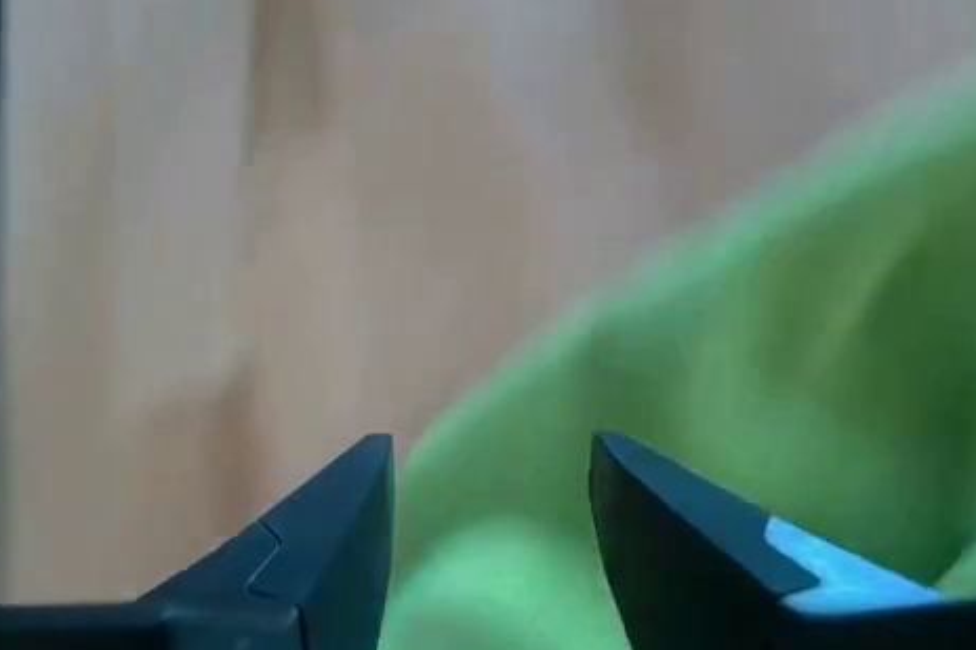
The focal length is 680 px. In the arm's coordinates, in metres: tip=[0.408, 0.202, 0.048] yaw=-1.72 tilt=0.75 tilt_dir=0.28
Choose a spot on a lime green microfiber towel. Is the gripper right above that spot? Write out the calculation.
Lime green microfiber towel: at (840, 354)
Where the gripper would land: (557, 491)
Gap right in the image: about 0.062 m
Gap up in the image: about 0.027 m
Image right, in the arm's axes = (cos(yaw), sin(yaw)) = (cos(-1.72), sin(-1.72)) = (-0.149, -0.989)
Image up, in the arm's axes = (-sin(yaw), cos(yaw)) = (0.989, -0.149)
Move = gap right * image right + gap up * image up = 0.062 * (-0.149, -0.989) + 0.027 * (0.989, -0.149) = (0.017, -0.065) m
New position = tip + move = (0.408, 0.202) + (0.017, -0.065) = (0.425, 0.137) m
Distance to move = sqrt(0.017^2 + (-0.065)^2) = 0.067 m
Lined up (within 0.02 m)? 0.067 >= 0.02, so no
